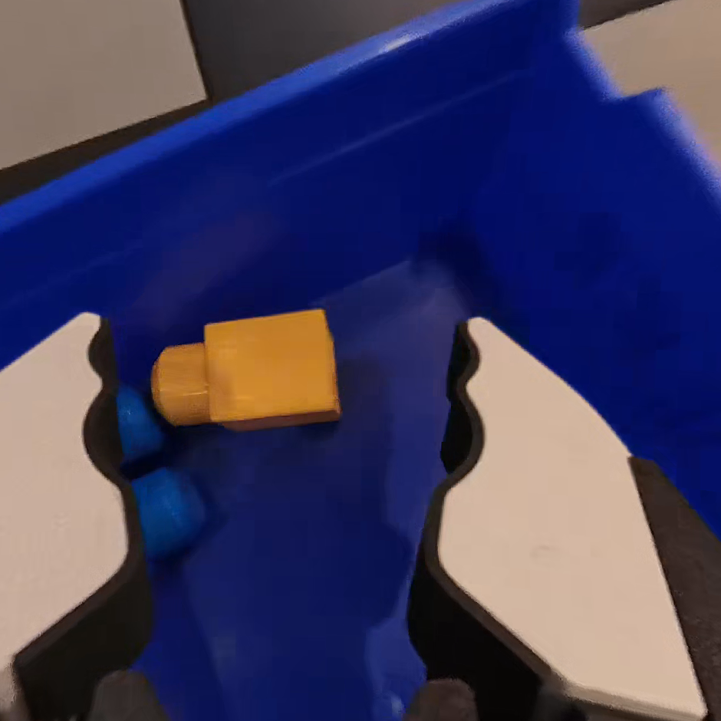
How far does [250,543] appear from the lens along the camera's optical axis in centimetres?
20.6

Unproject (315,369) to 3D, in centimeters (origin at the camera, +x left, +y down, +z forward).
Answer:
(1.5, 0.2, 18.5)

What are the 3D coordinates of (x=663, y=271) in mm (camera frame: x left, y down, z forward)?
(-63, -19, 141)

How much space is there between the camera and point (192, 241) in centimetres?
15.8

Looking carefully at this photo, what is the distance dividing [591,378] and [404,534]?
0.08 m

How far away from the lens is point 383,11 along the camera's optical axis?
251mm

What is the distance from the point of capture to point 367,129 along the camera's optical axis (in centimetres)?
14.9

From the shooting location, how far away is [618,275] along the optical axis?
155 mm

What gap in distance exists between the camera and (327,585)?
203mm

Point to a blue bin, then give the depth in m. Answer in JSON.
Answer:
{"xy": [351, 169], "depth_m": 0.162}

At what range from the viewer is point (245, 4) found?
0.833 ft

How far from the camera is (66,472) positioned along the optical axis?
3.17 inches
